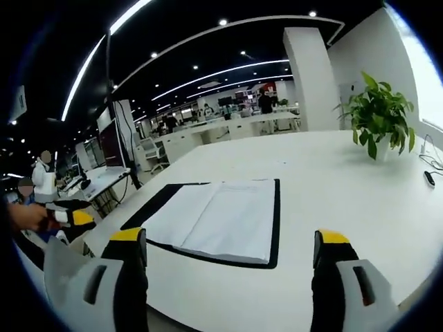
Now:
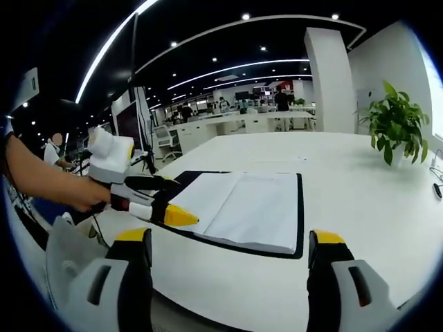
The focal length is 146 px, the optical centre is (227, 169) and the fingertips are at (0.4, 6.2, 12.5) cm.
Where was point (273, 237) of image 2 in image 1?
[246, 248]
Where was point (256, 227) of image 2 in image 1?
[231, 237]
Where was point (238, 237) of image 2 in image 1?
[213, 249]
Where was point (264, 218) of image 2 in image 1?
[239, 228]
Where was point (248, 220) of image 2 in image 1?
[223, 231]
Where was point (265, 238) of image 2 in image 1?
[238, 249]
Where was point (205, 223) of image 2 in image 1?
[183, 235]
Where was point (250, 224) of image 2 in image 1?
[225, 235]
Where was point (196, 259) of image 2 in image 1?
[175, 270]
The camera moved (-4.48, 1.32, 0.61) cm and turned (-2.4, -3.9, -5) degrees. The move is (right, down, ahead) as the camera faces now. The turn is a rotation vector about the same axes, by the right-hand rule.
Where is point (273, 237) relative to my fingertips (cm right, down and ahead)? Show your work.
Match in image 1: (246, 248)
Lens distortion: too large to triangulate
Depth by eye ≈ 24.0 cm
Right of the camera ≈ 8.5 cm
Down from the camera ≈ 12.5 cm
Offset = (right, down, depth) - fingertips = (8.5, 12.5, 24.0) - (0.4, 6.2, 12.5) = (8.1, 6.3, 11.5) cm
Between the fingers? no
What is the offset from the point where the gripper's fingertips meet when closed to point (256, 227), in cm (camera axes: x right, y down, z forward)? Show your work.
Match in image 1: (231, 237)
Lens distortion: too large to triangulate
Depth by eye ≈ 27.5 cm
Right of the camera ≈ 5.9 cm
Down from the camera ≈ 11.5 cm
Offset = (right, down, depth) - fingertips = (5.9, 11.5, 27.5) - (0.4, 6.2, 12.5) = (5.5, 5.3, 15.0) cm
Between the fingers? no
